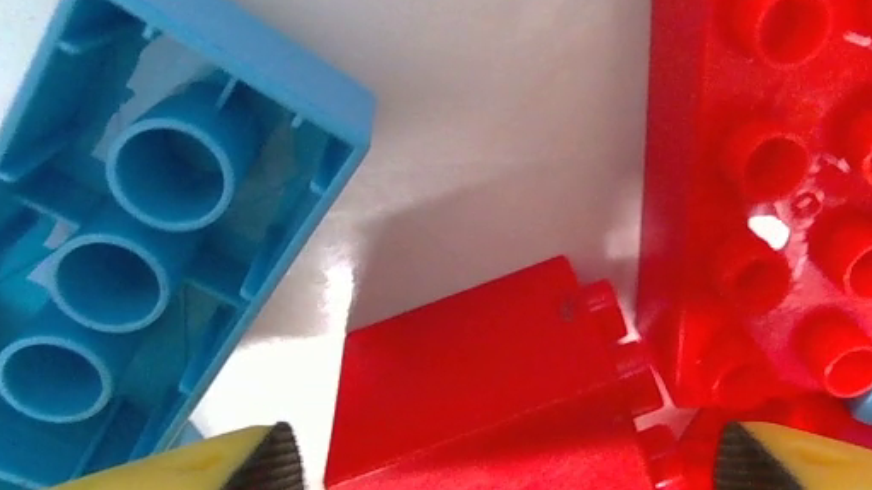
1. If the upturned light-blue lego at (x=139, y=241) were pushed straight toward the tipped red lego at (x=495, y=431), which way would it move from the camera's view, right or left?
right
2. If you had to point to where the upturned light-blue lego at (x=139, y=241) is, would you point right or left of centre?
left
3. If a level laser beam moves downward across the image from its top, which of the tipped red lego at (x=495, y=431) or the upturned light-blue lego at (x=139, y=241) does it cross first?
the upturned light-blue lego
